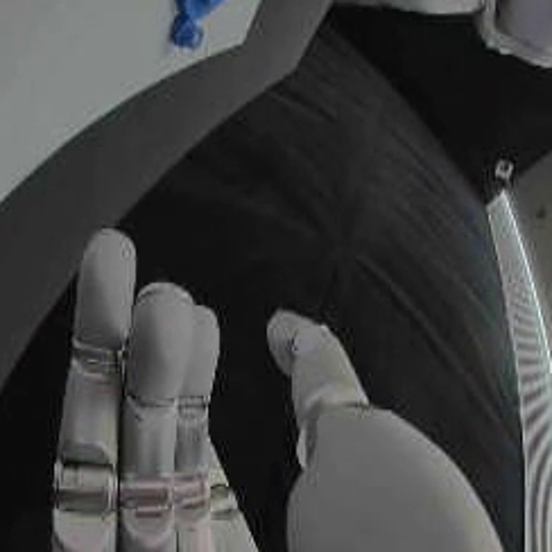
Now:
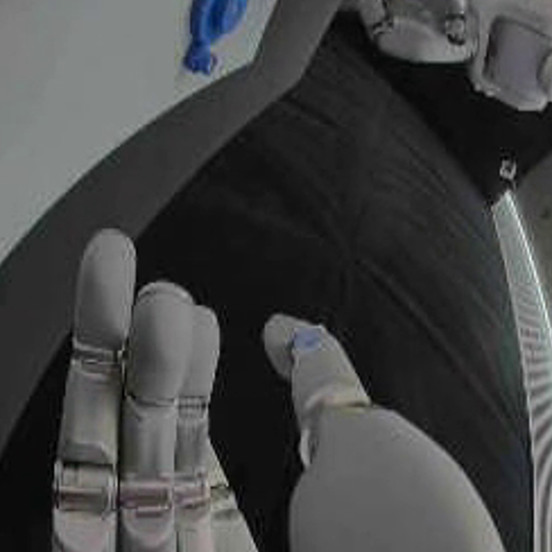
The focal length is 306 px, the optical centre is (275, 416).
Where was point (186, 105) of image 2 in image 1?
[171, 81]
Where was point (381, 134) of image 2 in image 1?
[377, 130]
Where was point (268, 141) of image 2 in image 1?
[262, 132]
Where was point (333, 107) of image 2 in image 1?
[330, 101]
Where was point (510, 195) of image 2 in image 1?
[505, 195]
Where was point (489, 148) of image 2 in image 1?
[486, 148]
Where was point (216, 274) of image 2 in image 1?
[206, 265]
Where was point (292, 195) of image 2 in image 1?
[286, 187]
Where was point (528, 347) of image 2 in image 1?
[521, 347]
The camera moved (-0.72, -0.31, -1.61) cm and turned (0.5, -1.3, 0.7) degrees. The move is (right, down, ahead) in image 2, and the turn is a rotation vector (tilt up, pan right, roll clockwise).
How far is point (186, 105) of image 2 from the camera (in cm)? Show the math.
In image 1: (171, 81)
Lens distortion: too large to triangulate
Depth by eye ≈ 22.0 cm
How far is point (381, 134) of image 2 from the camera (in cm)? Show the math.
In image 1: (377, 130)
Lens distortion: too large to triangulate
Depth by eye ≈ 131.0 cm
